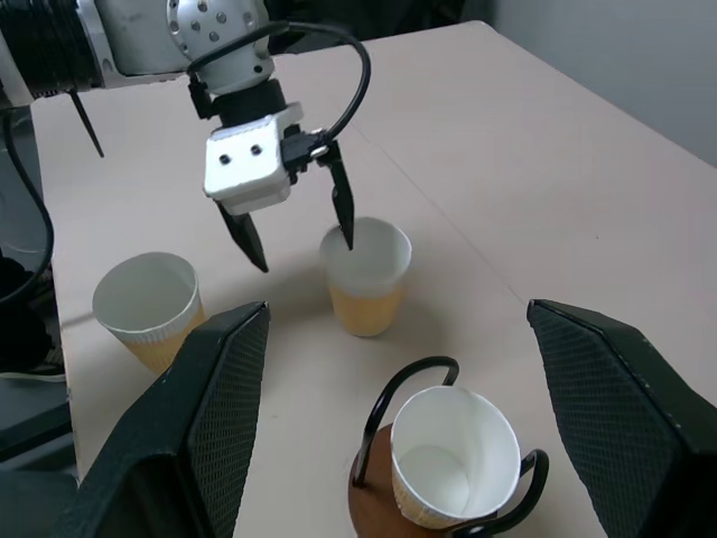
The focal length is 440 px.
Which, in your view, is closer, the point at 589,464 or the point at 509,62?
the point at 589,464

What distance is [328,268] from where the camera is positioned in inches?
13.54

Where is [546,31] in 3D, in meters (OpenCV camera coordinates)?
(0.420, -0.512, 0.948)

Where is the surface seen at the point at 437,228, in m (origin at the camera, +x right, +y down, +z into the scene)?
(0.095, -0.045, 0.493)

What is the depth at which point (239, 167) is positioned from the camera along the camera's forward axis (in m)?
0.260

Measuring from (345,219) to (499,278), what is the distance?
0.201 meters

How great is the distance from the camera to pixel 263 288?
42.7 cm

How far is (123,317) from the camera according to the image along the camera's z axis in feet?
1.059

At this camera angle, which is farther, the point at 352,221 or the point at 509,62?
the point at 509,62

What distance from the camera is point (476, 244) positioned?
47.9 cm

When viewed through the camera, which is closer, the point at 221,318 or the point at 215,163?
the point at 221,318

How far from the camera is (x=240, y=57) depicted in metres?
0.273

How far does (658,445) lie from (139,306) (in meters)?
0.344

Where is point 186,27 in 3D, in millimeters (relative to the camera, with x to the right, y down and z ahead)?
(-96, -140, 255)

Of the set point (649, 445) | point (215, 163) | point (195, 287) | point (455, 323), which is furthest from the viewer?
point (455, 323)

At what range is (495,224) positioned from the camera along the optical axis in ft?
1.643

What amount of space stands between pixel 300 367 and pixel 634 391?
1.091ft

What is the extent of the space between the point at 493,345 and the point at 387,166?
26.6cm

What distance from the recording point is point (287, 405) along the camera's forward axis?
35.8 cm

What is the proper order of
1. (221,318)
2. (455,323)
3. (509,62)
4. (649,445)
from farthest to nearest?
(509,62) > (455,323) > (221,318) > (649,445)

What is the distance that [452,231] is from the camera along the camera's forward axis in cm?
49.2

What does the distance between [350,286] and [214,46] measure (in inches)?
7.15

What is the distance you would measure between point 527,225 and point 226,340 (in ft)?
1.578
